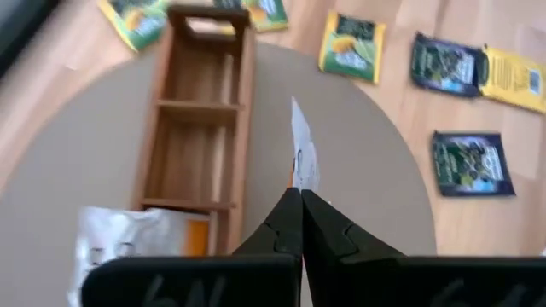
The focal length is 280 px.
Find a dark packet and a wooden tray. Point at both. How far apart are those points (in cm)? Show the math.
Dark packet: at (473, 175), depth ≈ 26.6 cm
Wooden tray: at (192, 174), depth ≈ 24.3 cm
Difference in the image plane ≈ 26.5 cm
Depth difference = 26.6 − 24.3 = 2.3 cm
Distance = √(difference in the image plane² + depth difference²) = √(26.5² + 2.3²) = 26.6 cm
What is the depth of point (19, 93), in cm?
26.0
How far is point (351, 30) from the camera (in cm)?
30.3
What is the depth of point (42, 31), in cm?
28.0
